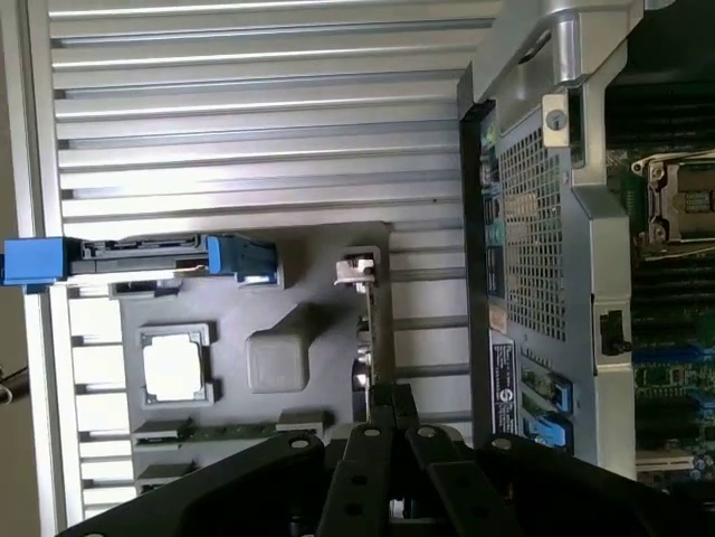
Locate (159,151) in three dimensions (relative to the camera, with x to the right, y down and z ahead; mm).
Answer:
(-159, -98, 352)

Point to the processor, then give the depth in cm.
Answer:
(177, 367), 33.5 cm

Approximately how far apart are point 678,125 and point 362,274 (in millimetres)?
275

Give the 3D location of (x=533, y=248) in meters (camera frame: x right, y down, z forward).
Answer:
(0.100, -0.014, 0.249)

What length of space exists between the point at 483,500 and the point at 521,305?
0.21m

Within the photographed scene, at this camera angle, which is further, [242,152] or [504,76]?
[242,152]

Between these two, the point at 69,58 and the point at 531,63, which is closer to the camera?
the point at 531,63

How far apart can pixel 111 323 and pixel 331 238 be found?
19.3 centimetres

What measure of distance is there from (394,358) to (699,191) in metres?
0.27

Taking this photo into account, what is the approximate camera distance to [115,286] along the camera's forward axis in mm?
310

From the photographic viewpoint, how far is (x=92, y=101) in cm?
35.1

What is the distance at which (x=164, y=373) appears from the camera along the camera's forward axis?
33.5 centimetres

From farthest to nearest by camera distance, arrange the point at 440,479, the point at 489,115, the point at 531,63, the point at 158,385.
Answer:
1. the point at 158,385
2. the point at 489,115
3. the point at 531,63
4. the point at 440,479

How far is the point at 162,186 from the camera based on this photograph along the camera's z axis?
1.158 ft

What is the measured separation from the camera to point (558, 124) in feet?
0.66

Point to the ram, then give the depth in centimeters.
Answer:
[239, 427], 34.6 centimeters

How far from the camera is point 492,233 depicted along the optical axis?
325 millimetres

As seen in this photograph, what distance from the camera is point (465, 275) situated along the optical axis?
0.36 meters

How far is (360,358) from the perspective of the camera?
0.941 ft
